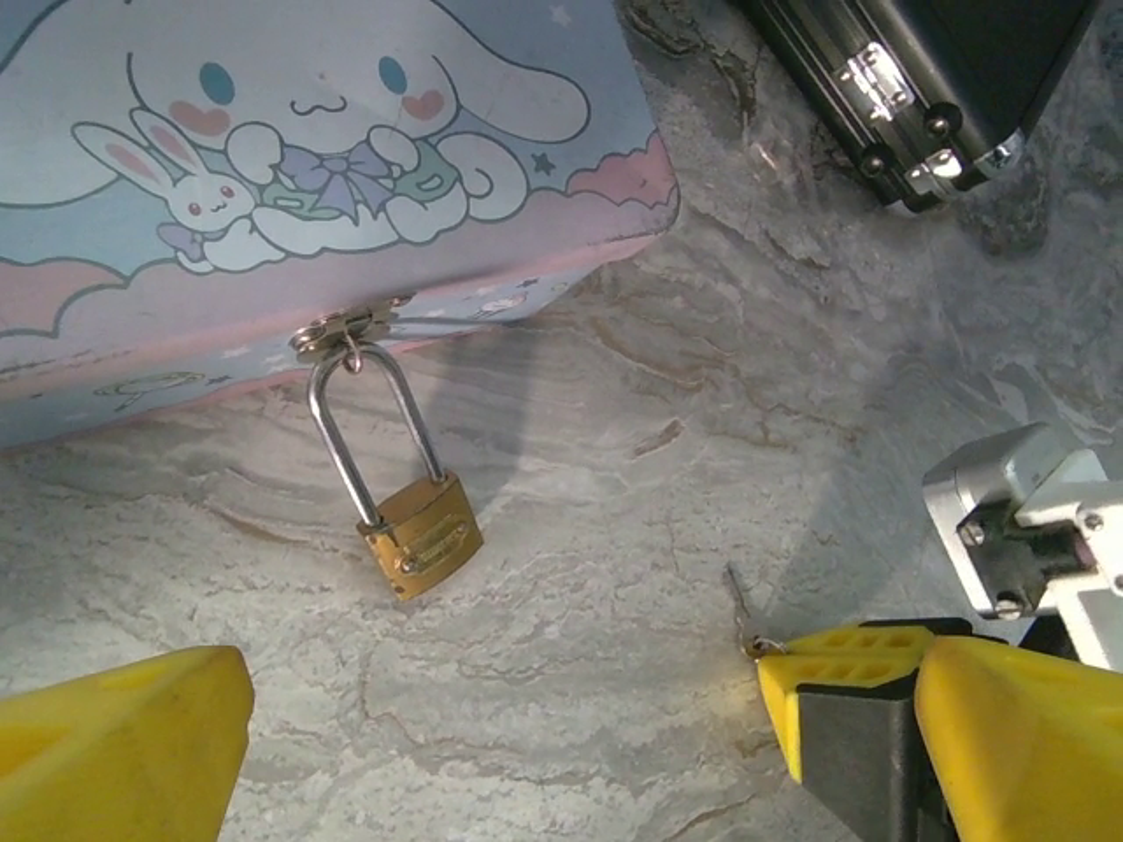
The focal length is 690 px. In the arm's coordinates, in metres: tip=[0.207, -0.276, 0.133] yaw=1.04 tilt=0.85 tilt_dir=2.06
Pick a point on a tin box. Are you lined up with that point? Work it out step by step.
Tin box: at (527, 160)
Going straight down, the gripper lands at: (366, 635)
Gap right in the image ≈ 0.009 m
Gap up in the image ≈ 0.106 m
Image right, in the arm's axes = (cos(yaw), sin(yaw)) = (cos(1.04), sin(1.04)) = (0.506, 0.862)
Image up, in the arm's axes = (-sin(yaw), cos(yaw)) = (-0.862, 0.506)
Move = gap right × image right + gap up × image up = 0.009 × (0.506, 0.862) + 0.106 × (-0.862, 0.506) = (-0.087, 0.061) m
Goal = tip + move = (0.207, -0.276) + (-0.087, 0.061) = (0.120, -0.215) m
Distance to move = √((-0.087)² + 0.061²) = 0.106 m
Lined up (within 0.02 m)? 0.106 ≥ 0.02, so no
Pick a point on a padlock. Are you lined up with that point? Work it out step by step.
Padlock: at (416, 541)
Going straight down, the gripper lands at: (366, 635)
Gap right in the image ≈ 0.006 m
Gap up in the image ≈ 0.025 m
Image right, in the arm's axes = (cos(yaw), sin(yaw)) = (cos(1.04), sin(1.04)) = (0.506, 0.862)
Image up, in the arm's axes = (-sin(yaw), cos(yaw)) = (-0.862, 0.506)
Move = gap right × image right + gap up × image up = 0.006 × (0.506, 0.862) + 0.025 × (-0.862, 0.506) = (-0.019, 0.018) m
Goal = tip + move = (0.207, -0.276) + (-0.019, 0.018) = (0.188, -0.258) m
Distance to move = √((-0.019)² + 0.018²) = 0.026 m
Lined up (within 0.02 m)? 0.026 ≥ 0.02, so no
